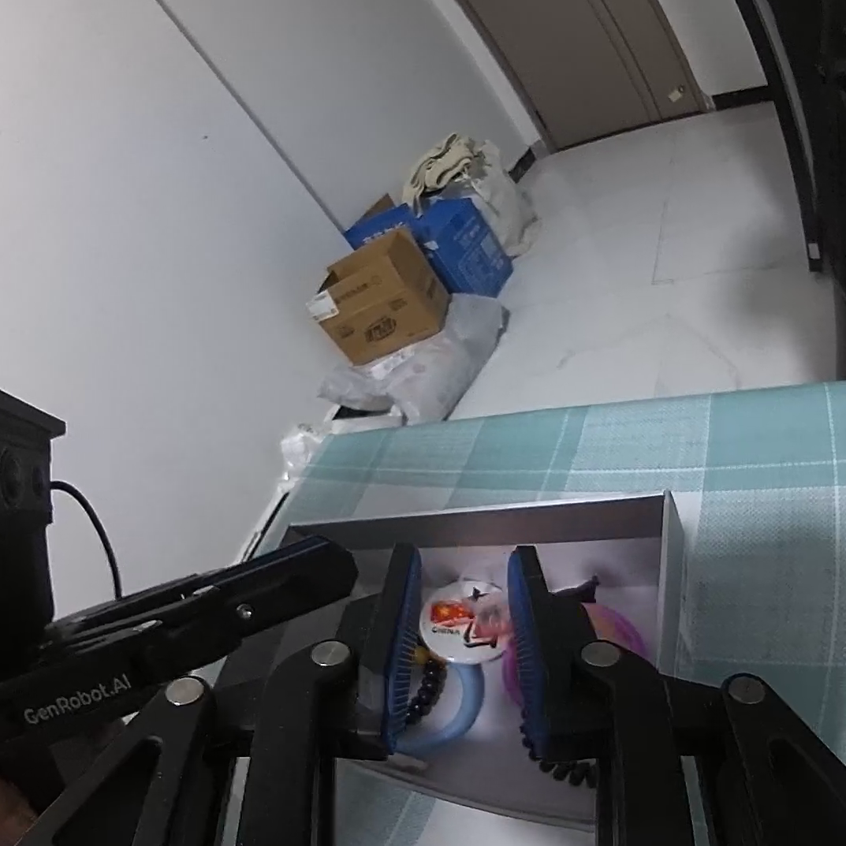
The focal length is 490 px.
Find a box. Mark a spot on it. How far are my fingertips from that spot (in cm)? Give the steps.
Where the fingertips would meet: pixel (466, 567), depth: about 12.9 cm
Box: pixel (382, 300), depth: about 104.5 cm
Ahead = object depth - fingertip depth = 104.5 - 12.9 = 91.6 cm
Right of the fingertips: about -17.9 cm
Down from the fingertips: about -33.3 cm
Distance = sqrt(ahead^2 + right^2 + down^2) = sqrt(91.6^2 + (-17.9)^2 + (-33.3)^2) = 99.1 cm
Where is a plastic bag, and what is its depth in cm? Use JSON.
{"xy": [422, 378], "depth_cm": 103.0}
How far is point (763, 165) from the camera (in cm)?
111.7
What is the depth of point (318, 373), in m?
1.196
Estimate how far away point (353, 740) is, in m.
0.064
